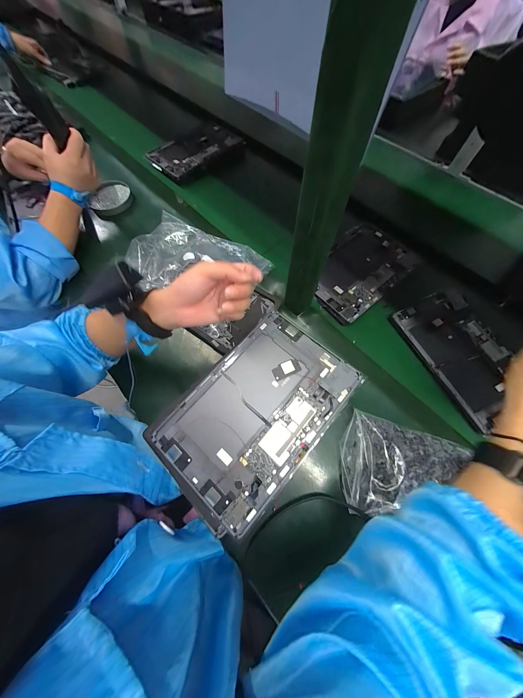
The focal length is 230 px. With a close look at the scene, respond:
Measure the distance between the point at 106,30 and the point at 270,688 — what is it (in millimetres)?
2042

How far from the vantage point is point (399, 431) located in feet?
1.237

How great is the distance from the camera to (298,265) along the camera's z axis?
34.0 cm

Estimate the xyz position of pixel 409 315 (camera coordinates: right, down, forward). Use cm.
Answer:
(30.2, -6.9, 46.4)

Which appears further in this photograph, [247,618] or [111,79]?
[111,79]

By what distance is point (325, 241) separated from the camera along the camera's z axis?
0.304 meters

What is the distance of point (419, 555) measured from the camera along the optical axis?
198mm

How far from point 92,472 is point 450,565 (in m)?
0.295

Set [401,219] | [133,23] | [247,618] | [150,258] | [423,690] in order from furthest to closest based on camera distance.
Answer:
[133,23], [401,219], [150,258], [247,618], [423,690]

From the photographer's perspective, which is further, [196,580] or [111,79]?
[111,79]

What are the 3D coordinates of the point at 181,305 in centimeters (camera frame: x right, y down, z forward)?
(-9.7, -5.2, 27.4)

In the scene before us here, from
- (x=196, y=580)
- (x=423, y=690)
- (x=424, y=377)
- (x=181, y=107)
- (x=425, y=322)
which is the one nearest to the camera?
(x=423, y=690)

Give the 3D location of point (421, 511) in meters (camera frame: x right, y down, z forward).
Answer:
(0.158, 0.160, 0.224)

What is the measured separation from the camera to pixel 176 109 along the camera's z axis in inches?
32.77

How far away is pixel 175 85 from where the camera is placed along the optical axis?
2.941 ft

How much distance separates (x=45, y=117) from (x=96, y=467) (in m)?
0.660

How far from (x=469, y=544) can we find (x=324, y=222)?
339 mm

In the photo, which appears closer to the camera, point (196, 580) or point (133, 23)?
point (196, 580)

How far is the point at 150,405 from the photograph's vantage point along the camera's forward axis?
439 mm

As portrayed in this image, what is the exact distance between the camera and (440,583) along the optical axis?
179mm

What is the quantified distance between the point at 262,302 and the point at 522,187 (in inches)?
31.09

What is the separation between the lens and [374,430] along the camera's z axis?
1.252 feet

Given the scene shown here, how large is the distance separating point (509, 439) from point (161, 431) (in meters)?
0.378
